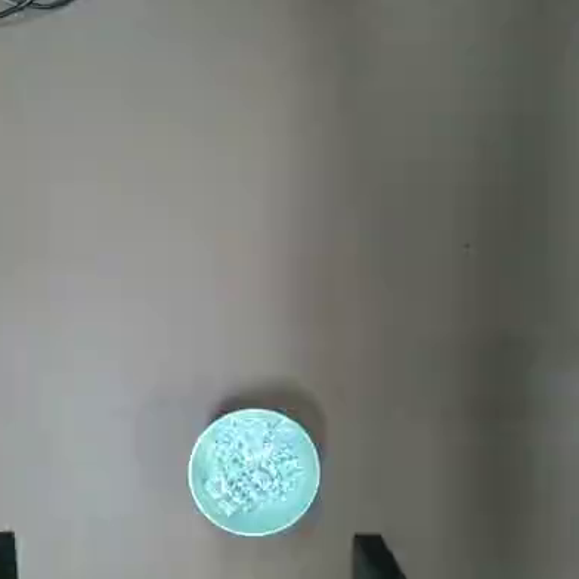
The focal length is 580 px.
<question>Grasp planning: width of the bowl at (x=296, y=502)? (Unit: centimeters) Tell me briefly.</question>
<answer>The estimated width of the bowl at (x=296, y=502) is 13.8 cm.</answer>
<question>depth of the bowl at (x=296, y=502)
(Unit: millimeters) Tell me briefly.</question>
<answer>From the viewpoint of this photo, the bowl at (x=296, y=502) is 612 mm away.</answer>
